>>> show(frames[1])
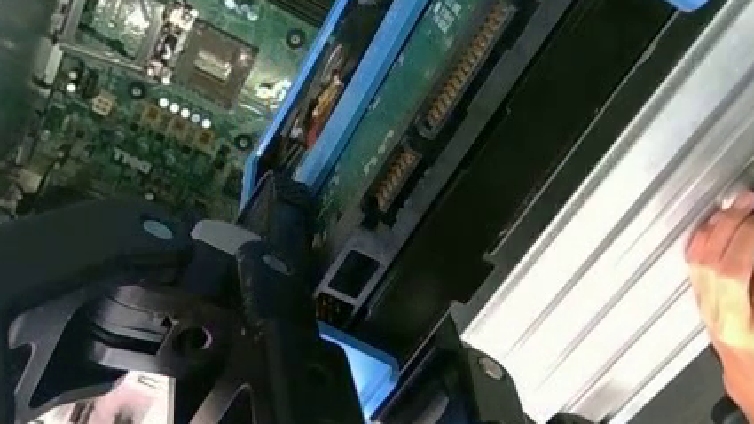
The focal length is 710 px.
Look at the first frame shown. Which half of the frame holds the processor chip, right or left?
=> left
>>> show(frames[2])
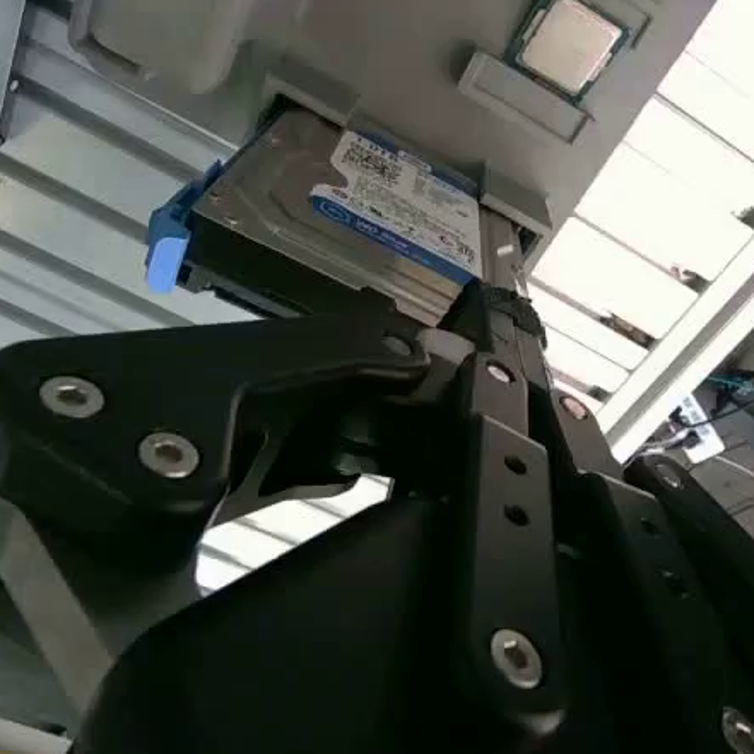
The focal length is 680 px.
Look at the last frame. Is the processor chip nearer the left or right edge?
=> right
